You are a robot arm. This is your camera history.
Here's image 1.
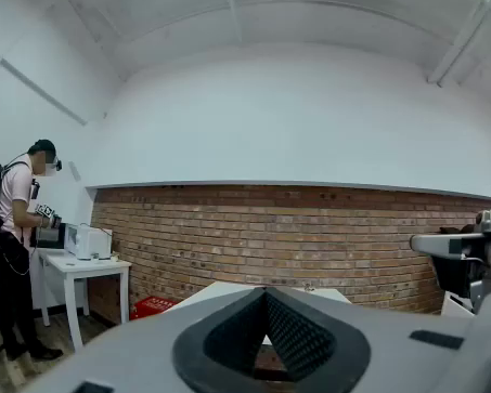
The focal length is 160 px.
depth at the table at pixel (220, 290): 86 cm
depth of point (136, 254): 122 cm
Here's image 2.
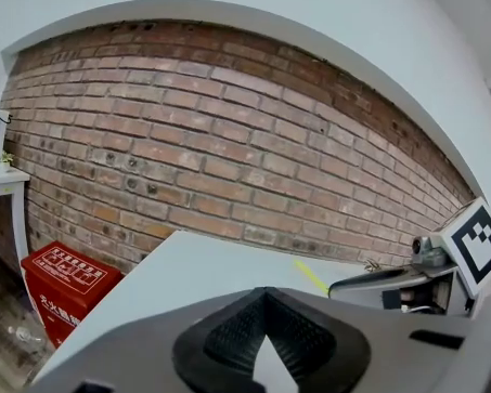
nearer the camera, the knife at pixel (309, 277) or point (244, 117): the knife at pixel (309, 277)
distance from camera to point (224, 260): 39 cm
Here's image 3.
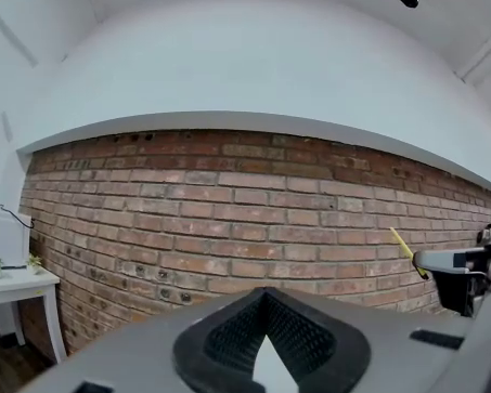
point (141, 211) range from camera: 55 cm
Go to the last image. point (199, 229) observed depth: 53 cm
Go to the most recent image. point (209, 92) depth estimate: 49 cm
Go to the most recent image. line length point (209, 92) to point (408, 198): 89 cm
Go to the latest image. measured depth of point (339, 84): 49 cm
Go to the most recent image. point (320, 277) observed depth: 46 cm
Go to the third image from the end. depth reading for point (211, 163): 113 cm
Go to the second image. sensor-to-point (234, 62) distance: 46 cm
